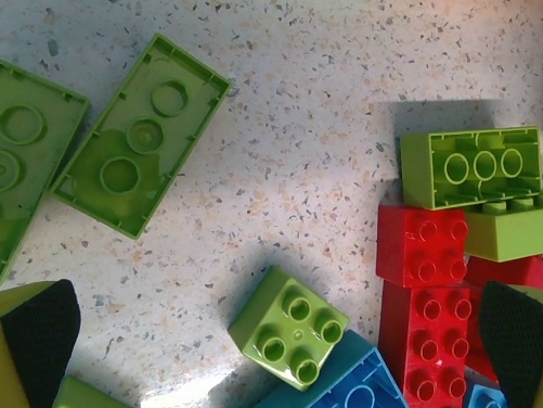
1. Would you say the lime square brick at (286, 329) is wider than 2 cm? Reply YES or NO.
YES
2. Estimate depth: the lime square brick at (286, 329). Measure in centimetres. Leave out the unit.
15.2
